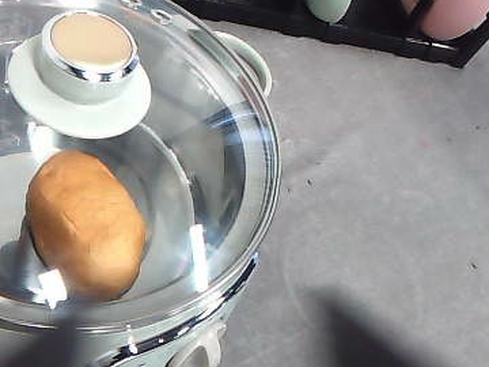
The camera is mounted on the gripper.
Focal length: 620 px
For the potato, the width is 0.083 m.
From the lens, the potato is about 0.339 m away.
